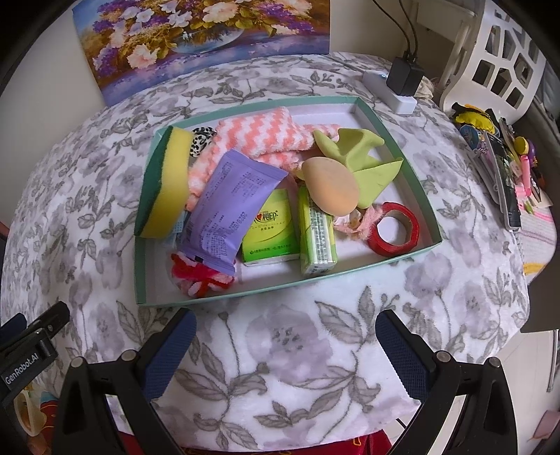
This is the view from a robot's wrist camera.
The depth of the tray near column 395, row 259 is 6.4 inches.
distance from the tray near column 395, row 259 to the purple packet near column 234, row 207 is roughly 5.4 inches
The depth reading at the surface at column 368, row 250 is 7.7 inches.
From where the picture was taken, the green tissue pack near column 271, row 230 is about 7.0 inches away.
